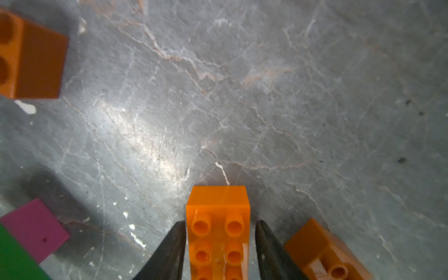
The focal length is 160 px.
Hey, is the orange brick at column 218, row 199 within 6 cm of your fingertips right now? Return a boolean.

true

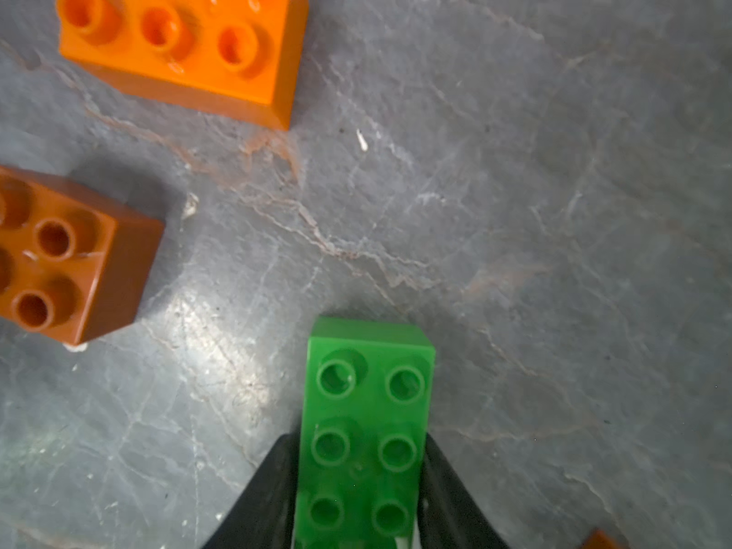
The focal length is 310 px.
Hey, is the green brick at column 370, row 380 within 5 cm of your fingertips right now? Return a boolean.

true

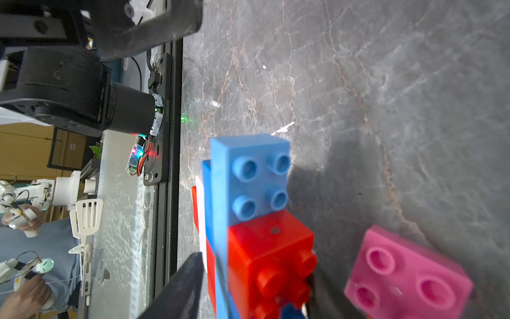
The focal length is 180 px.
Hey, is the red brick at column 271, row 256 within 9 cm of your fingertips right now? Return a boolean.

true

